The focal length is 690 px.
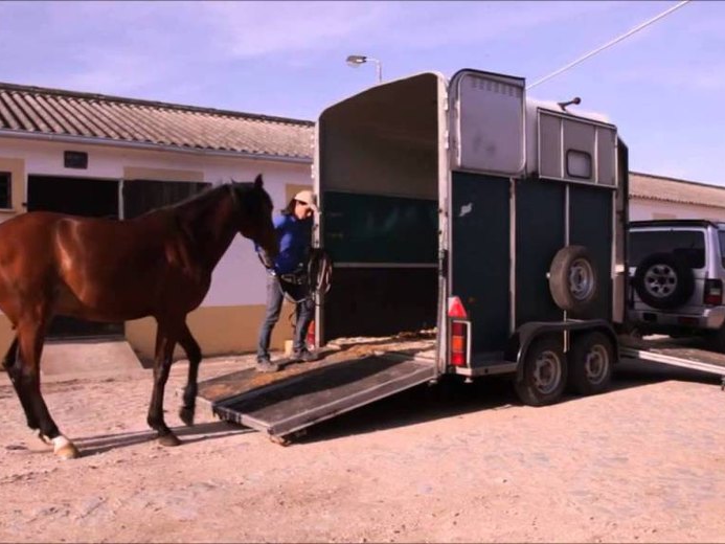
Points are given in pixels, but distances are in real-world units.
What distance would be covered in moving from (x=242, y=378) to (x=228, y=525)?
119 inches

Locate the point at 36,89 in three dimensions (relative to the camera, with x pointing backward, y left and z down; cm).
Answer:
(-1325, 620, -347)

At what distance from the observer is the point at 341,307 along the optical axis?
810cm

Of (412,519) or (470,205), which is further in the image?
(470,205)

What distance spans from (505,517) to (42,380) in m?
6.98

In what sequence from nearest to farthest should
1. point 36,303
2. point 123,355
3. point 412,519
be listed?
1. point 412,519
2. point 36,303
3. point 123,355

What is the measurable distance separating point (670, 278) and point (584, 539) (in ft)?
21.8

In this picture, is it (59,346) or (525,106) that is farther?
(59,346)

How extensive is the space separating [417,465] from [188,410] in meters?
2.28

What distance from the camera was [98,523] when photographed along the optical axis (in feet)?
13.5

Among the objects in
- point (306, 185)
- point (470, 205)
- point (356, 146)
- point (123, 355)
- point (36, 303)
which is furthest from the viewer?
point (306, 185)

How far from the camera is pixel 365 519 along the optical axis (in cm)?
418

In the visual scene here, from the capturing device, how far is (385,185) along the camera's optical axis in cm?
865

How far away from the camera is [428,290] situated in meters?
9.08

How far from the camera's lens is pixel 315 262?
7467 millimetres

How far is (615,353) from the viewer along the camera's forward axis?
8.03m

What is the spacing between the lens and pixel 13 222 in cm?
569

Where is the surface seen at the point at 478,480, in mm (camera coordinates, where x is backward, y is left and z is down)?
(-4878, -819, 1471)

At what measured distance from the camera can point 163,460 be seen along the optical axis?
546 cm

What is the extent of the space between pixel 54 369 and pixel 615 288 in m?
7.42

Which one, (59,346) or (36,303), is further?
(59,346)

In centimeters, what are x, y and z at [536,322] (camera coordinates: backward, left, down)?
(-715, -180, 52)

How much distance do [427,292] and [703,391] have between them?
138 inches
